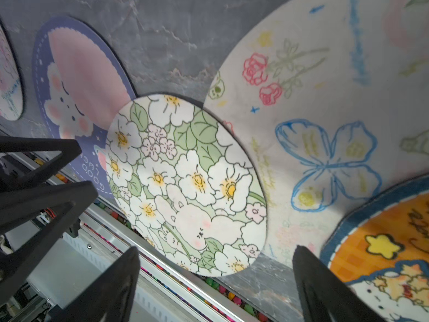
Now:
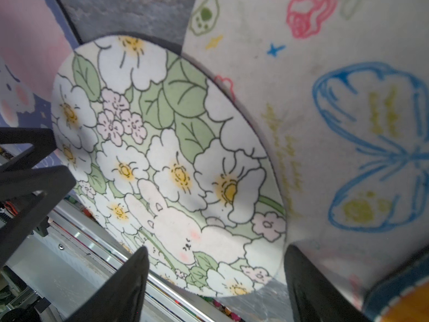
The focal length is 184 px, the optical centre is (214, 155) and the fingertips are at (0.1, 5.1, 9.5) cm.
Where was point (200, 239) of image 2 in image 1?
[210, 227]
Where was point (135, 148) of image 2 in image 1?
[168, 162]
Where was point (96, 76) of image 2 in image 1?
[146, 116]
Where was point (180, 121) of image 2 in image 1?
[200, 145]
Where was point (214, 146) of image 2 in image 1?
[221, 160]
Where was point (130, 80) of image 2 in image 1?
[169, 120]
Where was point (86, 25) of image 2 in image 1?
[142, 86]
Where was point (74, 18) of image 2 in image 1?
[134, 81]
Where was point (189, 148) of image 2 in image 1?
[205, 162]
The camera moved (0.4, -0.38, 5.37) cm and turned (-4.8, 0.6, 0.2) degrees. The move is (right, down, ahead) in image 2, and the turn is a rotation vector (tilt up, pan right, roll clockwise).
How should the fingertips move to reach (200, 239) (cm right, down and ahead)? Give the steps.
Same point in image 1: (210, 227)
Lens distortion: small
Corrected for the turn = (210, 227) rotated by (4.8, -0.6, -0.2) degrees = (208, 210)
Shift in y = 210 - 239 = -29 px
Pixels from centre = 210 - 155 = 55 px
Depth = (focal length × move down - pixels from centre × move ahead) / shift = (184 × (-0.38) - 55 × 5.37) / (-29) = (-69.92 - 295.35) / (-29) = -365.27 / (-29) = 12.6 cm
Right of the camera ≈ -0.9 cm
Down from the camera ≈ 5.4 cm
Offset = (right, down, depth) - fingertips = (-0.9, 5.4, 12.6) - (0.1, 5.1, 9.5) = (-1.0, 0.3, 3.1) cm
Would closing now pinch that exact spot? no
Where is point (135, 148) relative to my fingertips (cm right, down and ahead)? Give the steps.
Same point in image 1: (168, 162)
Lens distortion: small
Corrected for the turn = (168, 162) rotated by (4.8, -0.6, -0.2) degrees = (166, 147)
Shift in x = 166 - 135 = 31 px
Pixels from centre = 166 - 214 = -48 px
Depth = (focal length × move right - pixels from centre × move ahead) / shift = (184 × 0.4 - (-48) × 5.37) / 31 = (73.6 - (-257.76)) / 31 = 331.36 / 31 = 10.7 cm
Right of the camera = (x - centre x) × depth / focal length = (135 - 214) × 10.7 / 184 = -4.6 cm
Down from the camera = (y - centre y) × depth / focal length = (148 - 155) × 10.7 / 184 = -0.4 cm
Offset = (right, down, depth) - fingertips = (-4.6, -0.4, 10.7) - (0.1, 5.1, 9.5) = (-4.7, -5.5, 1.2) cm
Would closing now pinch that exact spot? no
